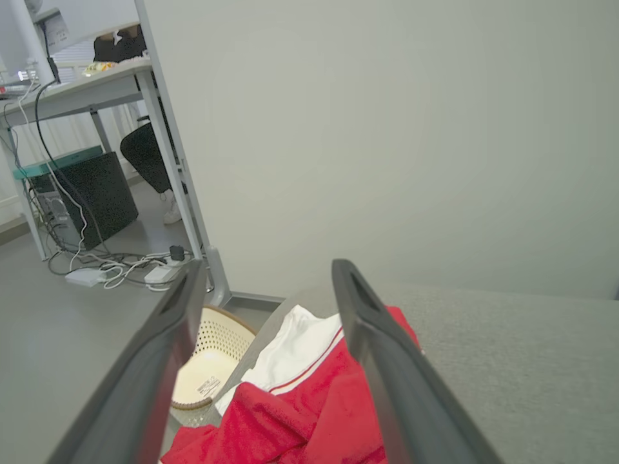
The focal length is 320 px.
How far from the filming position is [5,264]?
1.484 meters

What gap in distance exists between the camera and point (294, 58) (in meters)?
0.655

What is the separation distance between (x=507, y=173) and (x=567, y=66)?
0.626 feet

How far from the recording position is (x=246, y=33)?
657mm

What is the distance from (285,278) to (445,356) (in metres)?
0.634

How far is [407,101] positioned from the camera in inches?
25.00

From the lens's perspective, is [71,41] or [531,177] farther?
[71,41]

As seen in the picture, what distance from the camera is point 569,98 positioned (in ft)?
1.854

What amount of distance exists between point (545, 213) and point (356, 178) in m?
0.376

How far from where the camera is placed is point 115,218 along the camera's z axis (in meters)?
1.659

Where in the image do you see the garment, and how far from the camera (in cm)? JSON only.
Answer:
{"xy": [308, 400], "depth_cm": 23.3}

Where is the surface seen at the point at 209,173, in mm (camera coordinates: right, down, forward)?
(-267, -158, 828)

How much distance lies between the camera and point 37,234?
55.07 inches

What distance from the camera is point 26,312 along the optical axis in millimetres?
1074

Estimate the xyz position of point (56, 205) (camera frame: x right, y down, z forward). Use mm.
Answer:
(-1188, -130, 1346)

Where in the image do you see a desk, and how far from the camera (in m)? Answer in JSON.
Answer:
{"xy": [76, 91], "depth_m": 0.925}

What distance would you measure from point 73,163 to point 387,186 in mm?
1498

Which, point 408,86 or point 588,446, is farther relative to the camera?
point 408,86

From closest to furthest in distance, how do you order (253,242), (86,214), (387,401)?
1. (387,401)
2. (253,242)
3. (86,214)
